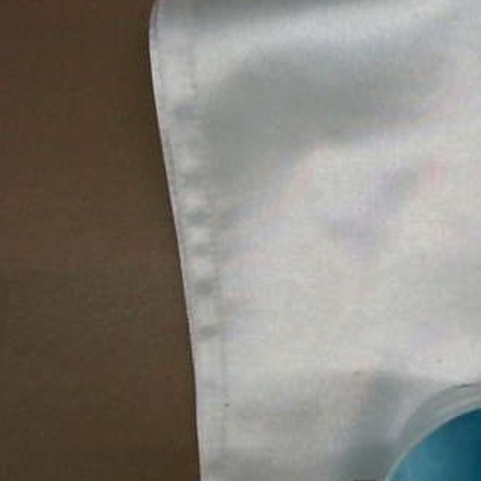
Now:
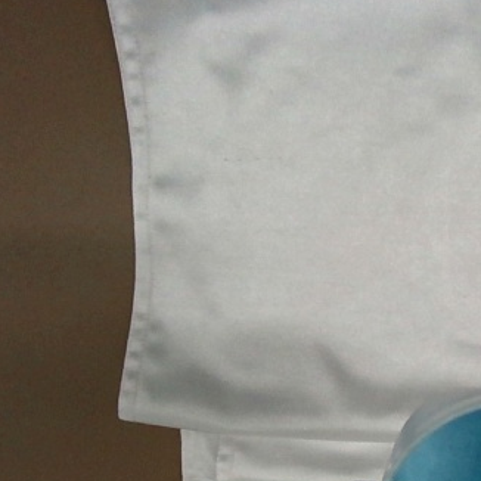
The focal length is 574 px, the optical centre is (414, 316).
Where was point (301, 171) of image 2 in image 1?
[478, 381]
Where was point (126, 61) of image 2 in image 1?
[187, 225]
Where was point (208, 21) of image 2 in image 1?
[323, 156]
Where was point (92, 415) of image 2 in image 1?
out of view
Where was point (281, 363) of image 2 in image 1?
out of view
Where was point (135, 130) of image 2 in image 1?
[200, 331]
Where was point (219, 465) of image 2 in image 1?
out of view
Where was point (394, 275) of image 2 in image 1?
out of view
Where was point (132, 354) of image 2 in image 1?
out of view
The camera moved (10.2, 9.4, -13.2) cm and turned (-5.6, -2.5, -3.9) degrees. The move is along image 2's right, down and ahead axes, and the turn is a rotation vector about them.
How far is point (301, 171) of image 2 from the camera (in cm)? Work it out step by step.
Same point in image 1: (478, 381)
Lens distortion: small
With the camera's turn undone = (478, 381) rotated by (5.6, 2.5, 3.9) degrees = (500, 330)
Disparity in x = 500 - 301 = 199 px
Pixels from centre = 500 - 414 = 86 px
Depth = (focal length · move right - pixels from centre · move ahead) / disparity = (574 · 10.2 - 86 · (-13.2)) / 199 = (5854.8 - (-1135.2)) / 199 = 6990 / 199 = 35.1 cm
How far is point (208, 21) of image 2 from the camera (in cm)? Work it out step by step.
Same point in image 1: (323, 156)
Lens distortion: small
With the camera's turn undone = (323, 156) rotated by (5.6, 2.5, 3.9) degrees = (359, 90)
Disparity in x = 359 - 208 = 151 px
Pixels from centre = 359 - 414 = -55 px
Depth = (focal length · move right - pixels from centre · move ahead) / disparity = (574 · 10.2 - (-55) · (-13.2)) / 151 = (5854.8 - 726) / 151 = 5128.8 / 151 = 34.0 cm
